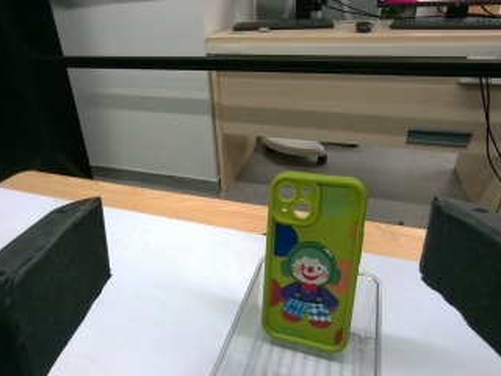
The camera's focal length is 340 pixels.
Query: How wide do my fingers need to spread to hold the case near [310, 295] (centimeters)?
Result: 7.2
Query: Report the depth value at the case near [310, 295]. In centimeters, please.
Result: 28.4
